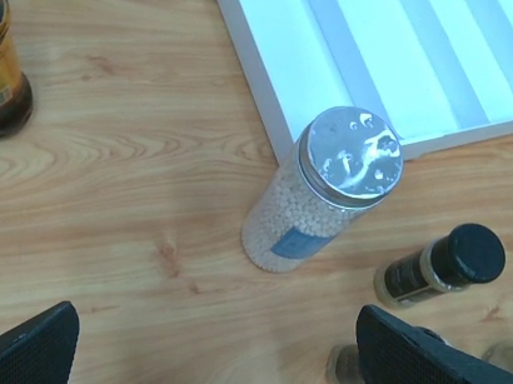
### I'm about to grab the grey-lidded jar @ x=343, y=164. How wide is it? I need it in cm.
5.2

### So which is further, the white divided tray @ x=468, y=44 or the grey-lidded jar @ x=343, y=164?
white divided tray

